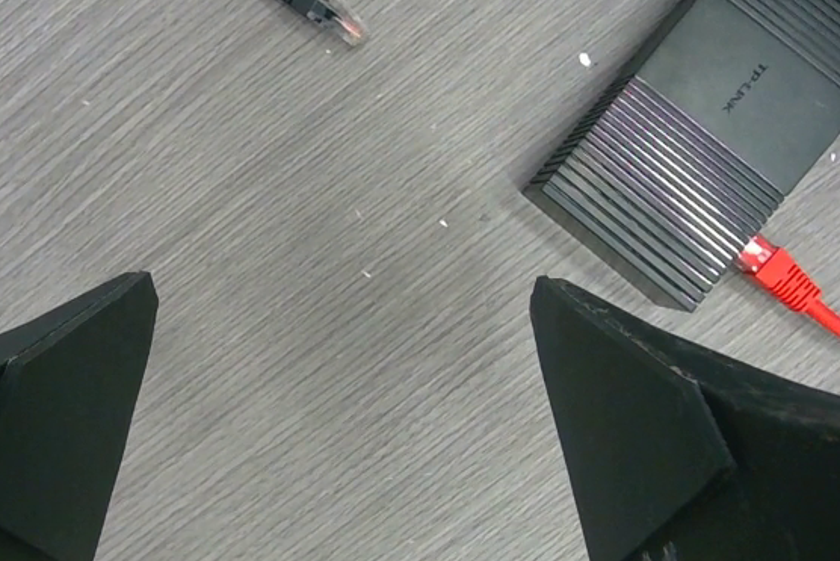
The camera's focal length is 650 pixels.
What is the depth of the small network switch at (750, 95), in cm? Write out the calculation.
Physical size: about 6.7 cm
Edges: (663, 21), (821, 154)
Size in the image = sqrt((821 - 663)^2 + (154 - 21)^2) = 207 px
Depth = focal length * physical size / size in the image = 650 * 6.7 / 207 = 21.0 cm
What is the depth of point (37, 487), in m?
0.095
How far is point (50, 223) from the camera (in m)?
0.254
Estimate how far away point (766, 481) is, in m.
0.067
